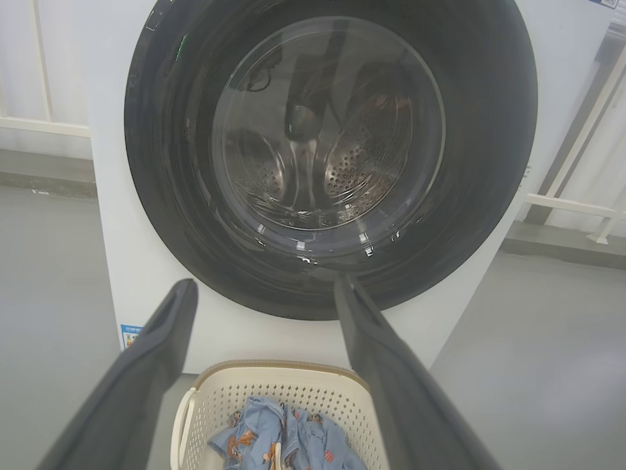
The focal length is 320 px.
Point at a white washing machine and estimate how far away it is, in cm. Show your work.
Pixel: (319, 128)
Endpoints: (98, 186), (532, 186)
Apparent size = 532 - 98 = 434 px
True size: about 54.8 cm
Depth = focal length * true size / apparent size = 320 * 54.8 / 434 = 40.4 cm
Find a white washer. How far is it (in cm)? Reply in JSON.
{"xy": [238, 333], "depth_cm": 51.8}
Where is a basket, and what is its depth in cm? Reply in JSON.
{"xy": [323, 389], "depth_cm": 50.1}
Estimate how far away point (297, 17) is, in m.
0.31
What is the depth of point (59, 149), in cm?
116.4
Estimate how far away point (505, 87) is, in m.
0.32
